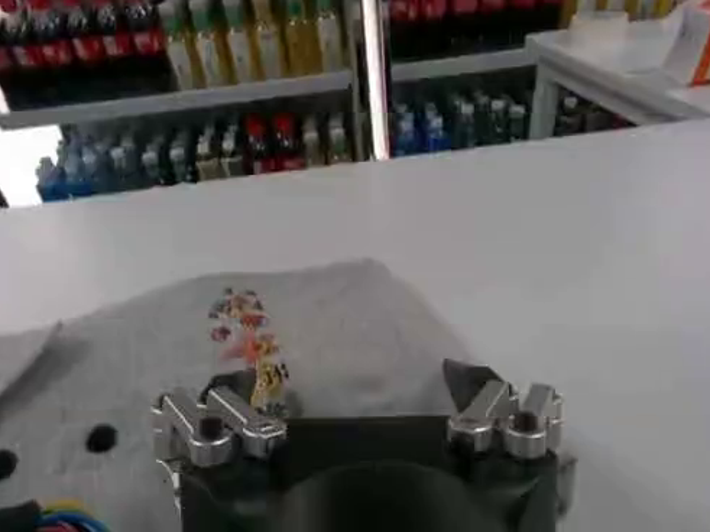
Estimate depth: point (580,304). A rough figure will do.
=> ~307 millimeters
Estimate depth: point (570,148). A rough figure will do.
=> ~512 millimeters
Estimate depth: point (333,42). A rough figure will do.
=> ~1150 millimeters
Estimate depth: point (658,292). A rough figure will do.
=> ~311 millimeters
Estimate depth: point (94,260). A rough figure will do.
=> ~399 millimeters
